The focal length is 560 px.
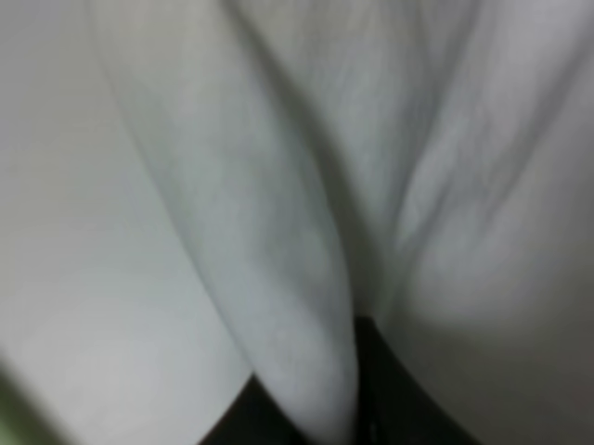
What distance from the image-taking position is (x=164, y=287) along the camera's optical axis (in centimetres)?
15.7

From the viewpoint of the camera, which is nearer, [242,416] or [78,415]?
[242,416]

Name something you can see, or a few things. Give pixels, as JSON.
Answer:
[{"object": "white cloth", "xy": [279, 185]}]

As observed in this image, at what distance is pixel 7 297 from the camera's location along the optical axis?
0.16 metres

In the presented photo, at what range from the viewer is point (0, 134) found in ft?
0.55

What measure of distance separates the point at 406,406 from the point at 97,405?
104 millimetres

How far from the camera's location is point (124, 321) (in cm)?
15.7

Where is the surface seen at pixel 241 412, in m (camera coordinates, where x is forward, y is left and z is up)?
(0.088, 0.009, -0.029)

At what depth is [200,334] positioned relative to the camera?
156mm

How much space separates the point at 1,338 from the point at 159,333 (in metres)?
0.04

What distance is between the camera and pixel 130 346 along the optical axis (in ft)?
0.51

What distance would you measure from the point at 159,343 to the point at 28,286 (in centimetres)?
4.0

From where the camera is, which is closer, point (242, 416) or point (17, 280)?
point (242, 416)

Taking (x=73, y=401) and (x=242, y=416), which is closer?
(x=242, y=416)

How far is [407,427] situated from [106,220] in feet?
0.35

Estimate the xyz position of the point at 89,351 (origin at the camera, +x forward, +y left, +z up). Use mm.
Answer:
(157, 59, -35)

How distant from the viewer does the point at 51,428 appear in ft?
0.52

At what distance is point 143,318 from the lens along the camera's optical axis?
157 millimetres
